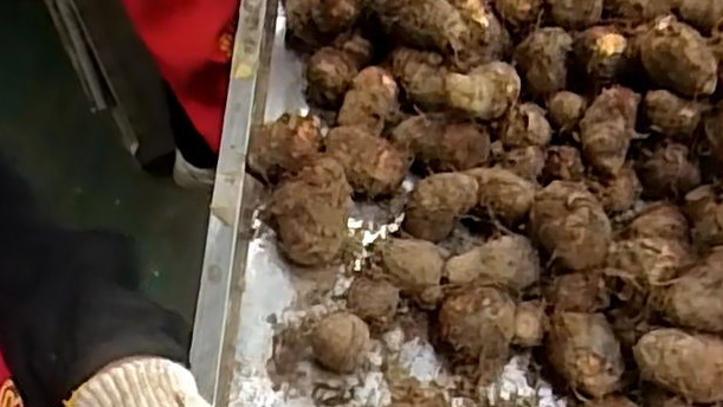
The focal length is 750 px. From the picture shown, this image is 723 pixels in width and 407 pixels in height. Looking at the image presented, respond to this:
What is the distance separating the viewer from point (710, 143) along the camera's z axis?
1.709 ft

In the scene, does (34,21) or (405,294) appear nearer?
(405,294)

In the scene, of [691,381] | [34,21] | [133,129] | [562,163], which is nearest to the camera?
[691,381]

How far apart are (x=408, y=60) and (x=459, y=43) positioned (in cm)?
4.6

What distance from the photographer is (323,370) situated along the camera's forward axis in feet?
1.60

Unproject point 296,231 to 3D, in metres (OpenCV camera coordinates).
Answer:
(-0.043, 0.019, 0.500)

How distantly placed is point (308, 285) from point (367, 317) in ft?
0.20

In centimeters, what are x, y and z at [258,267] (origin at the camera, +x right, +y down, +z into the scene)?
(-7.2, 4.6, 52.6)

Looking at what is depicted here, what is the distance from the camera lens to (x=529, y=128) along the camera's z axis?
55.9cm

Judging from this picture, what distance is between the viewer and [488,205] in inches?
20.51

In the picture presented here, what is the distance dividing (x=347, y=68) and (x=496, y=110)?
0.12 meters

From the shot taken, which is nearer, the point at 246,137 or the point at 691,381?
the point at 691,381

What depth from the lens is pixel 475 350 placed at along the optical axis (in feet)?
1.53

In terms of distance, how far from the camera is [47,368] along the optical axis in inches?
11.89

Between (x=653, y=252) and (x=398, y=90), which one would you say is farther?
(x=398, y=90)

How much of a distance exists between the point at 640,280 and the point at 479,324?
104 millimetres

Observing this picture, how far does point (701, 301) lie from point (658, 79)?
17.0 cm

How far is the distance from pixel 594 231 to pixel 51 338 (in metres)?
0.33

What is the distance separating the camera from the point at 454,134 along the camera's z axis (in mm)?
535

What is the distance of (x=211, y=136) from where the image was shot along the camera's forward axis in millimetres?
836

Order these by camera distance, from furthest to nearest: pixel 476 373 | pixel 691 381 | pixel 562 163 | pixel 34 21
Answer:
pixel 34 21
pixel 562 163
pixel 476 373
pixel 691 381

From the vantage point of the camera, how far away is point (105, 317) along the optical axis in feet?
1.02

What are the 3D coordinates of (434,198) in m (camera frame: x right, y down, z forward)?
(0.050, -0.003, 0.505)
